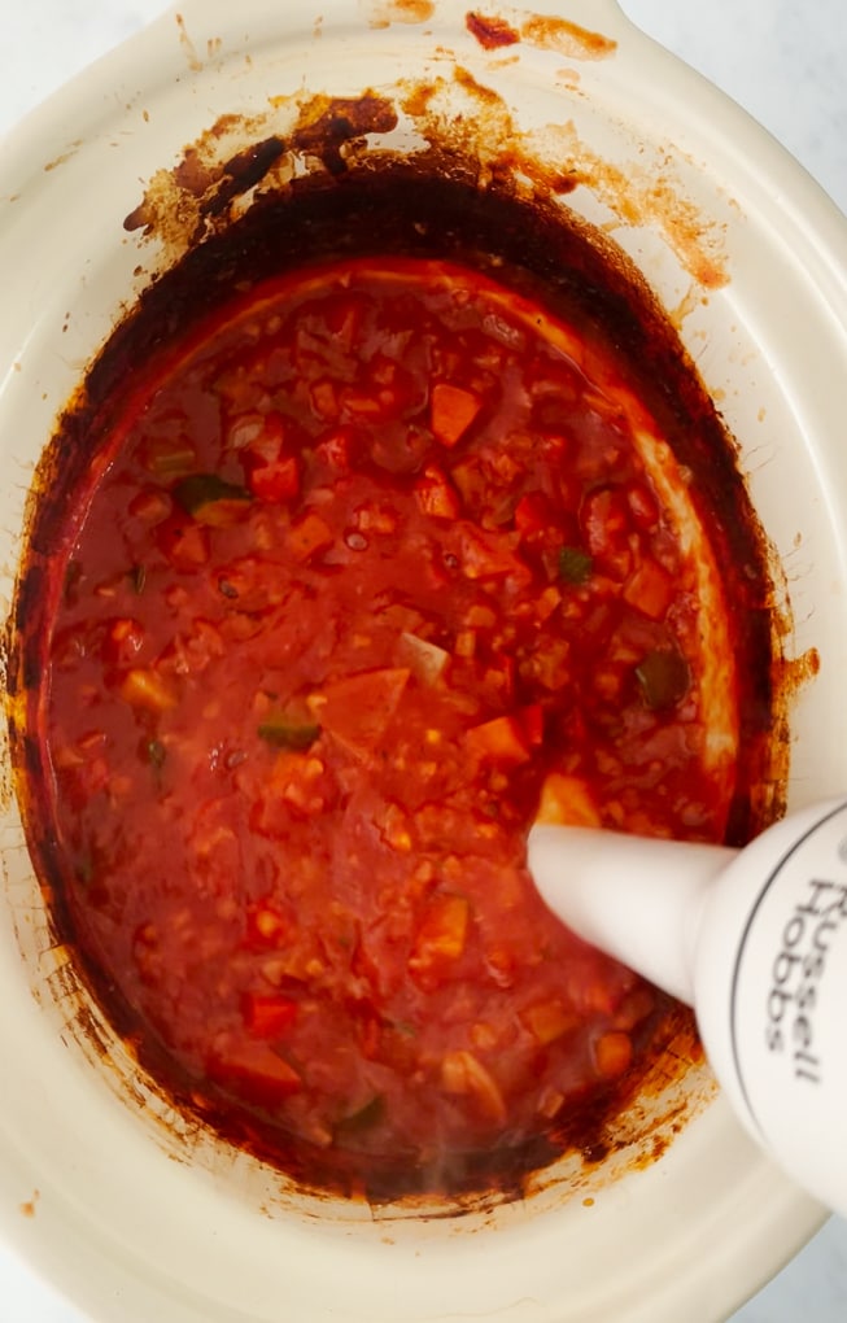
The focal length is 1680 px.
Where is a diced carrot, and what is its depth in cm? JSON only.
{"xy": [361, 708], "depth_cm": 40.7}
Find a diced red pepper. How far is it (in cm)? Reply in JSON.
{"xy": [257, 1070], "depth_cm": 41.2}
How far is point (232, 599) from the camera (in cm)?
41.0
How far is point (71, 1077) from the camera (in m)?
0.378
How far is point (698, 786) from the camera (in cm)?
42.8
